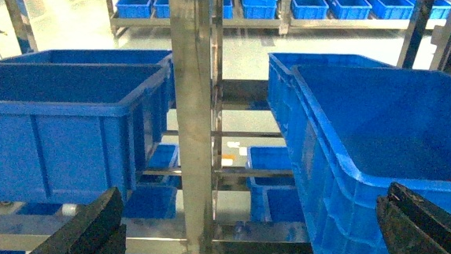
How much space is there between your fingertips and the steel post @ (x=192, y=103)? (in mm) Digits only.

249

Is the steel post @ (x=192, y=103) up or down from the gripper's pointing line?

down

